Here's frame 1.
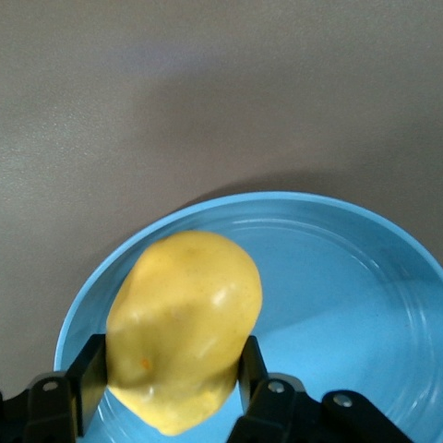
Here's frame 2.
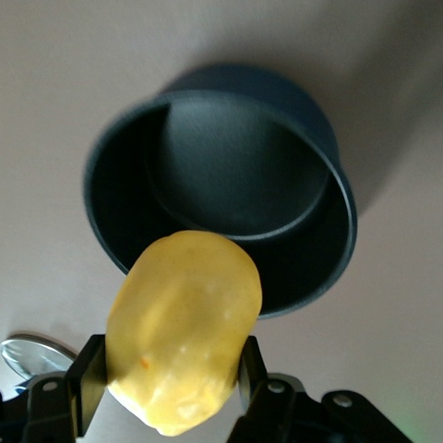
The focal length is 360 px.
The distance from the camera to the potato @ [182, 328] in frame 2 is 13.5 centimeters.
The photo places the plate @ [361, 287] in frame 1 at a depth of 17.7 centimeters.
